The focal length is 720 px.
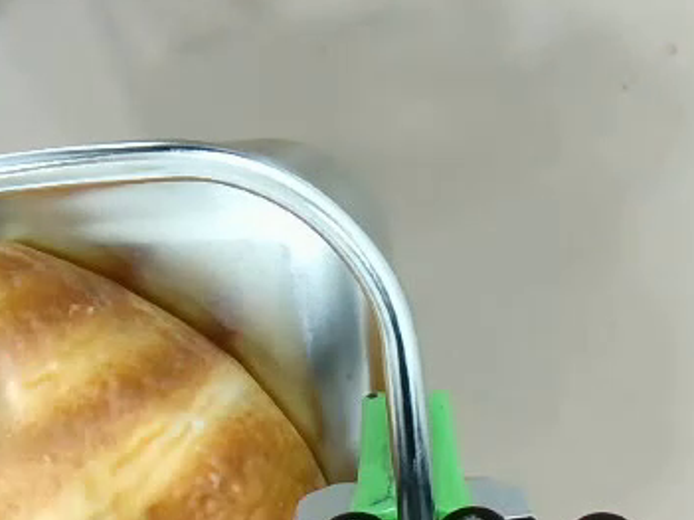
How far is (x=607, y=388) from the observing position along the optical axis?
1.086 ft

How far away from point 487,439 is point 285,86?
198 mm

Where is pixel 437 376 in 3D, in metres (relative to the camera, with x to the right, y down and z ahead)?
(0.044, 0.056, 0.342)

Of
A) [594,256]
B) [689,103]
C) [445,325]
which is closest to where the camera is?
[689,103]

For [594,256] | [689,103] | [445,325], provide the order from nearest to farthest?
[689,103] → [594,256] → [445,325]

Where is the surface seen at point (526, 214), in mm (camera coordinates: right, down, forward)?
(79, -20, 310)

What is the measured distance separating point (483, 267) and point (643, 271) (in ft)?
0.245

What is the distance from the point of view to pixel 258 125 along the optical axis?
1.031ft

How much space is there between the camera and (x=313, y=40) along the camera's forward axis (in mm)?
298

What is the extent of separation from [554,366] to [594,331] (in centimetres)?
2.6

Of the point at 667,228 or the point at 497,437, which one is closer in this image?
the point at 667,228

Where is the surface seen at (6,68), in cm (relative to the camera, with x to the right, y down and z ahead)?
(-17.0, -9.5, 32.2)

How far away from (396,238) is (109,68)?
0.156 m

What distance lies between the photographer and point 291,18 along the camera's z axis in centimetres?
29.7

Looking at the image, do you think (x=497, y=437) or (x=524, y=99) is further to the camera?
(x=497, y=437)

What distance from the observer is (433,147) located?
1.004 ft

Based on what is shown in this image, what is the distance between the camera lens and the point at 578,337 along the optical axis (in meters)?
0.324

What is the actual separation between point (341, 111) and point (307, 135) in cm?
1.8

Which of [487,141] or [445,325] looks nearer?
[487,141]

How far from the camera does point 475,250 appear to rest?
31.8 centimetres

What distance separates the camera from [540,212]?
0.308 m

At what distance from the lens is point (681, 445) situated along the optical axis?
33.6 cm

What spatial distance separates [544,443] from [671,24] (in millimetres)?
212
